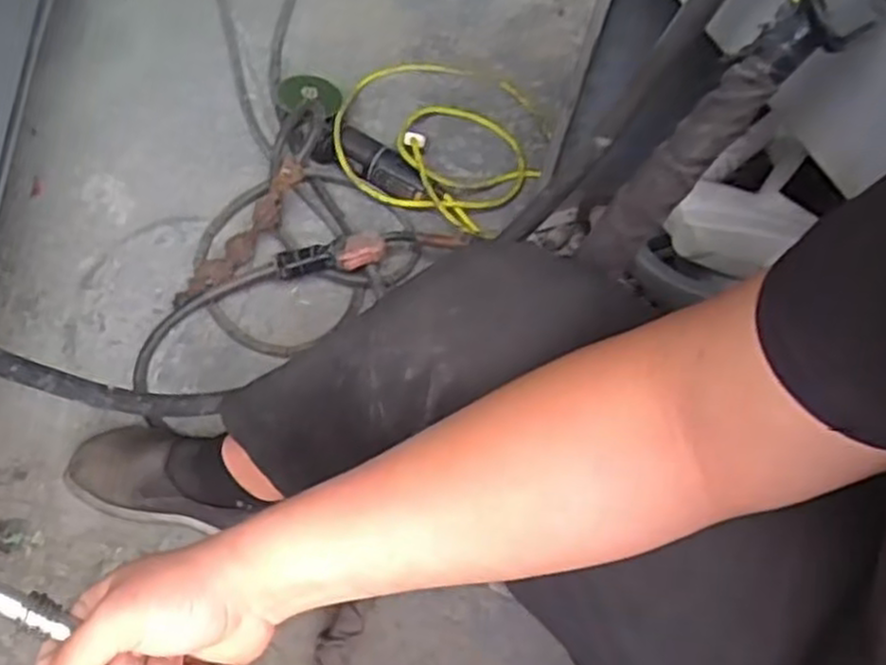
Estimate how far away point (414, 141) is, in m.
1.175
